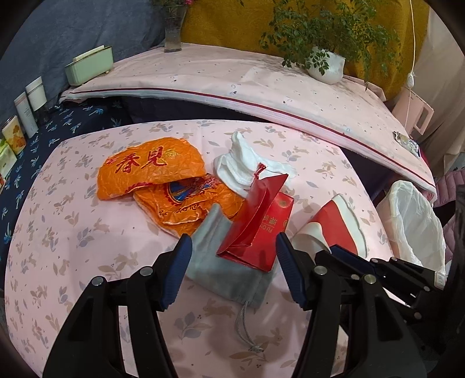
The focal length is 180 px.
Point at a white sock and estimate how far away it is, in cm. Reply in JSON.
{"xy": [247, 165], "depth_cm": 21.1}
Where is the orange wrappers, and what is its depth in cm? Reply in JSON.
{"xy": [163, 177], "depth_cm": 18.3}
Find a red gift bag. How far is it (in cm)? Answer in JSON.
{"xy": [257, 224], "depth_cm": 16.0}
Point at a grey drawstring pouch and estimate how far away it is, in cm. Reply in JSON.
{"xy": [229, 273], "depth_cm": 15.3}
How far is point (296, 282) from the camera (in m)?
0.074
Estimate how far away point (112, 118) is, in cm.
47.0
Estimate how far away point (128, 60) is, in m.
0.561
